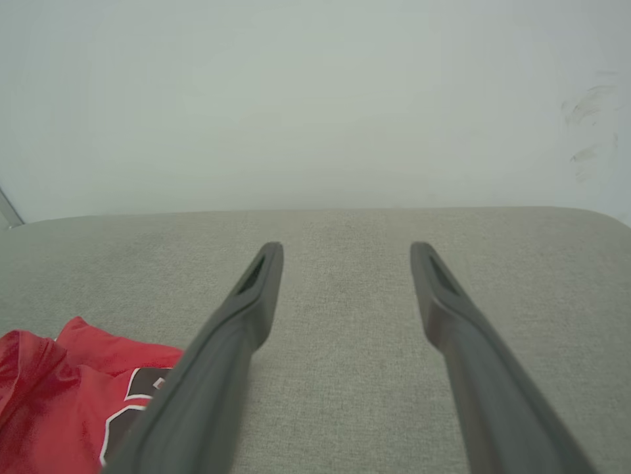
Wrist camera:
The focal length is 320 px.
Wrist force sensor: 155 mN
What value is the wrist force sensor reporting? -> 155 mN
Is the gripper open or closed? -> It is open.
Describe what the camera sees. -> Two dark grey gripper fingers reach in from the bottom of the view, over a flat grey surface that is mostly bare. A crumpled red item with black and white markings lies at the lower left. Behind the surface is a plain pale wall with a few faint smudges on the right.
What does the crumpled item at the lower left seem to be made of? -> It seems to be made of soft fabric.
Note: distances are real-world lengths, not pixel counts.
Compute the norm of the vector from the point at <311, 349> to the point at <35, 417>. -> Approx. 21.0cm.
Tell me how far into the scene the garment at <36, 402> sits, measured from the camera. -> Approx. 25.0cm.
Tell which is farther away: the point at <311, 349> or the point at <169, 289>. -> The point at <169, 289>.
